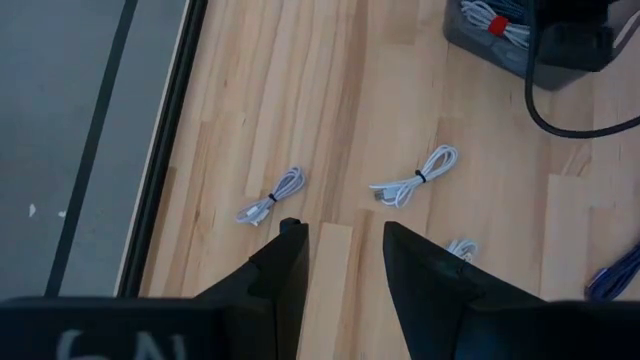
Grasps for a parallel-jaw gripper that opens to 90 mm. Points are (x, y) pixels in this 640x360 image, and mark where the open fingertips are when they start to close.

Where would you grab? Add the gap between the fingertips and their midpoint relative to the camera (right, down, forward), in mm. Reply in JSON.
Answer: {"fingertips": [[411, 166], [426, 191]], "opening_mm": 38, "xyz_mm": [128, -5, 429]}

